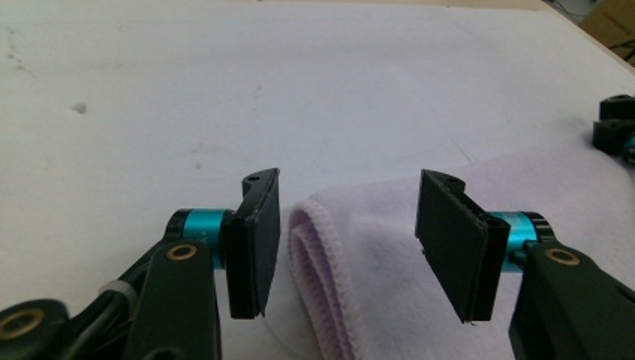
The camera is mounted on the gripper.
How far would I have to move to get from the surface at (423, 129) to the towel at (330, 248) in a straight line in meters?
0.130
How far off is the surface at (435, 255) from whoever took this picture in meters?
0.094
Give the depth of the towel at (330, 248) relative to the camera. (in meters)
0.098
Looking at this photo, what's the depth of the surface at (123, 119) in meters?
0.146
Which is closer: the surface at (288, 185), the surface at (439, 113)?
surface at (288, 185)
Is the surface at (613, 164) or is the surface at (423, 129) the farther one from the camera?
surface at (613, 164)
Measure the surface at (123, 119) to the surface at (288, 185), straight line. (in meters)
0.080
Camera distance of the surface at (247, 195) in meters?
0.085
